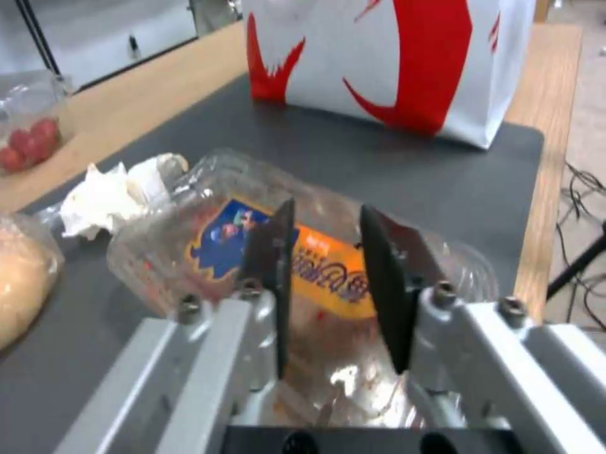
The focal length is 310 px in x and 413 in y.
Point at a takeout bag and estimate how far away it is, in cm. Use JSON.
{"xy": [426, 67], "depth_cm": 25.2}
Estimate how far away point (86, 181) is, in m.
0.237
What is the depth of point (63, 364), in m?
0.181
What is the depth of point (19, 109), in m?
0.340
